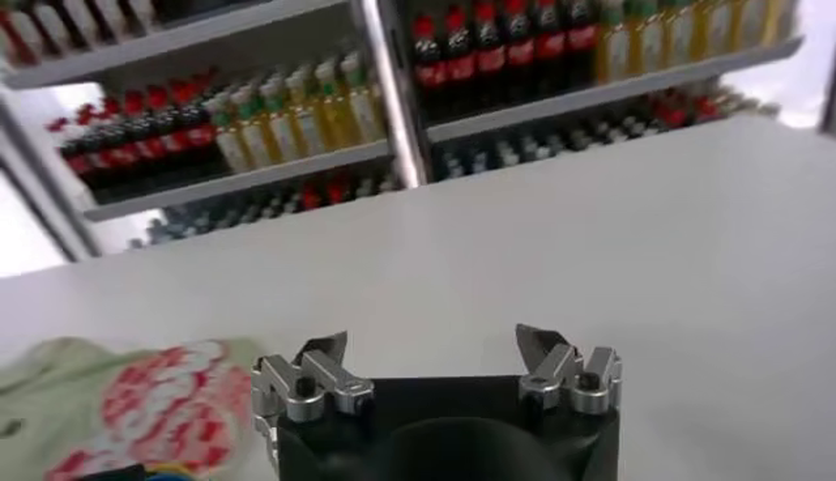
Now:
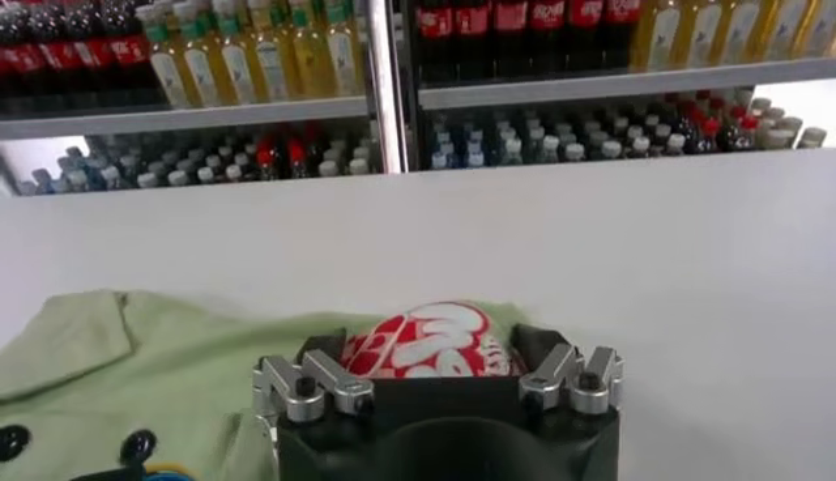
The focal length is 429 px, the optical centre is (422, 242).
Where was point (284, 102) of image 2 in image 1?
[321, 155]
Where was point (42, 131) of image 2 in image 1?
[139, 207]
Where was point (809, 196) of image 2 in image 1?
[687, 157]
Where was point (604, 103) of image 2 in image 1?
[585, 114]
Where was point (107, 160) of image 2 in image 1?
[185, 223]
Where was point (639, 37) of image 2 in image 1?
[598, 58]
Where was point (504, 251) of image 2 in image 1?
[488, 218]
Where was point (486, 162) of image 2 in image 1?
hidden
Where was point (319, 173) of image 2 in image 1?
hidden
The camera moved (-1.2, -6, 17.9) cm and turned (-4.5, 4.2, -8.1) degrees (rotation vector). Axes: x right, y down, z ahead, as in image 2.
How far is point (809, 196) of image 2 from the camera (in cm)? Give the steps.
Match in image 1: (687, 157)
Lens distortion: small
Corrected for the turn = (687, 157) rotated by (4.5, -4.2, 8.1) degrees = (660, 161)
Shift in x = 660 - 809 = -149 px
Pixels from centre = 660 - 422 = 238 px
Depth = (focal length * move right - pixels from centre * move ahead) / shift = (429 * (-1.2) - 238 * 17.9) / (-149) = (-514.8 - 4260.2) / (-149) = -4775 / (-149) = 32.0 cm
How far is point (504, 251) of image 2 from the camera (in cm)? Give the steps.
Match in image 1: (488, 218)
Lens distortion: small
Corrected for the turn = (488, 218) rotated by (4.5, -4.2, 8.1) degrees = (462, 192)
Shift in y = 192 - 251 = -59 px
Pixels from centre = 192 - 242 = -50 px
Depth = (focal length * move down - pixels from centre * move ahead) / shift = (429 * (-6) - (-50) * 17.9) / (-59) = (-2574 - (-895)) / (-59) = -1679 / (-59) = 28.5 cm
